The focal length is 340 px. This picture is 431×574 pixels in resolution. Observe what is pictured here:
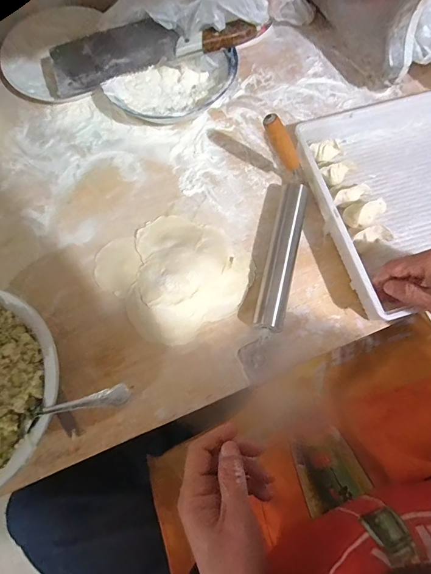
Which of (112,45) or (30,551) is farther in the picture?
(112,45)

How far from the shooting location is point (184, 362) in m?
0.418

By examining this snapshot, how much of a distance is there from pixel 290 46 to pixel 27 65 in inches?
17.47

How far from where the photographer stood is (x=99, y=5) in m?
0.611

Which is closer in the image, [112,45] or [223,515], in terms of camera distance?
[223,515]

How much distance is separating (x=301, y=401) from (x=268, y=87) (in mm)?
519

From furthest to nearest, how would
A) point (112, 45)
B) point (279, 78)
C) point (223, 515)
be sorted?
point (279, 78) → point (112, 45) → point (223, 515)

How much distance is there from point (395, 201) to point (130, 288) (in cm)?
38.4

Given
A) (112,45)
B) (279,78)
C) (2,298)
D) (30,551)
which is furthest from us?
(279,78)

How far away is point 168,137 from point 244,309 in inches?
11.68

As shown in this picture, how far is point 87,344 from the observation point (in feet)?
1.409

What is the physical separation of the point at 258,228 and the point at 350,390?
24.9 centimetres

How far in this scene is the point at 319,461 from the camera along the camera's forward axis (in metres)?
0.458

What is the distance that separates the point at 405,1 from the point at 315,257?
0.342 m

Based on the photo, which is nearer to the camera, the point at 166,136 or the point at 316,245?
the point at 316,245

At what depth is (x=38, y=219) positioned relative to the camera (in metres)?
0.490

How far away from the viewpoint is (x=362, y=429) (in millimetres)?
420

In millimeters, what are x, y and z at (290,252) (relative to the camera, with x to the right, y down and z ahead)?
(96, -44, 438)

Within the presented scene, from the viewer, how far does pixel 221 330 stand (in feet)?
1.423

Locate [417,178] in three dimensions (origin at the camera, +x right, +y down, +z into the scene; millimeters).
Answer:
(291, -157, 495)

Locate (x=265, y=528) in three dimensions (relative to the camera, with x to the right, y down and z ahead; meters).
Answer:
(0.057, 0.280, 0.397)

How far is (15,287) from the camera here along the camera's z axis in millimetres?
450

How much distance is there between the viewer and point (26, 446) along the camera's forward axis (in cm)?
33.5
